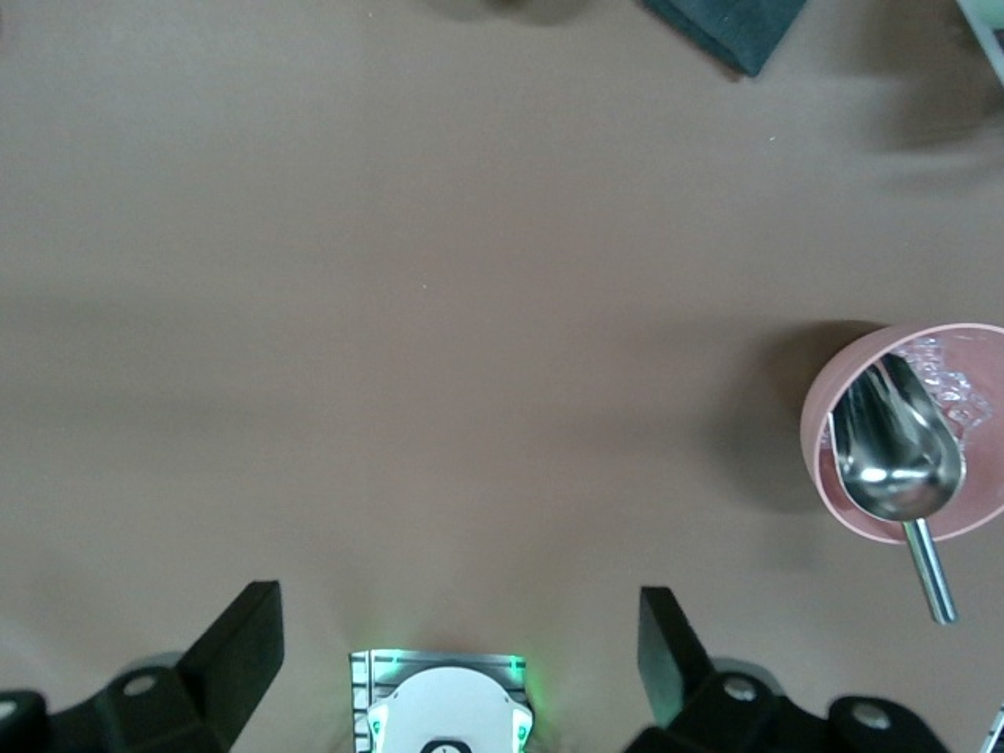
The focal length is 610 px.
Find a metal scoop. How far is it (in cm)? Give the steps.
Position in the image: (896, 463)
Endpoints: (877, 517), (962, 458)
Size in pixels = √((962 - 877)² + (517 - 458)²) = 103 px
Actual size ≈ 8.3 cm
Distance from the camera = focal length × actual size / size in pixels = 610 × 8.3 / 103 = 49.2 cm
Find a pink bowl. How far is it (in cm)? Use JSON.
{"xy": [833, 457], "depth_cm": 54.4}
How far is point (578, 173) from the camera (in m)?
0.497
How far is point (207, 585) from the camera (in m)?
0.634
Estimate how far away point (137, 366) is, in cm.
55.0
